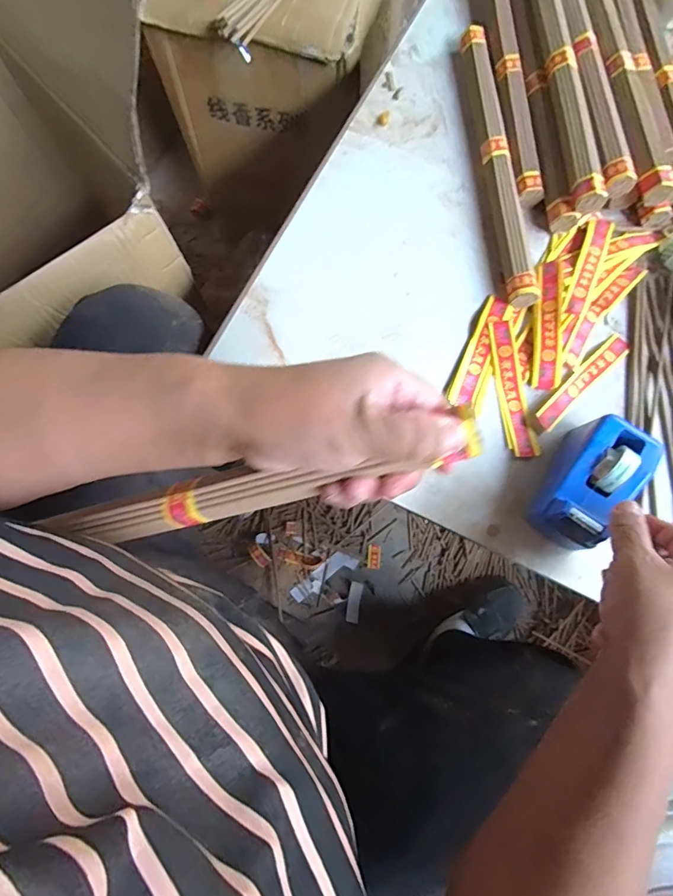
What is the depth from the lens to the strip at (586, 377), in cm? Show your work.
Opposite edges: (623, 338), (536, 427)
Physical span parallel to the image plane ≈ 11.2 cm
Apparent span = √((623 − 536)² + (427 − 338)²) = 124 px
Focal length ≈ 460 px
Depth = focal length × physical span / apparent span = 460 × 11.2 / 124 = 41.5 cm
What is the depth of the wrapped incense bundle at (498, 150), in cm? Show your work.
Opposite edges: (465, 30), (525, 308)
Physical span parallel to the image plane ≈ 27.3 cm
Apparent span = √((525 − 465)² + (308 − 30)²) = 284 px
Depth = focal length × physical span / apparent span = 460 × 27.3 / 284 = 44.2 cm
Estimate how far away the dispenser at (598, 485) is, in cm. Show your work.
Opposite edges: (630, 424), (552, 541)
Physical span parallel to the image plane ≈ 11.2 cm
Apparent span = √((630 − 552)² + (541 − 424)²) = 141 px
Depth = focal length × physical span / apparent span = 460 × 11.2 / 141 = 36.5 cm
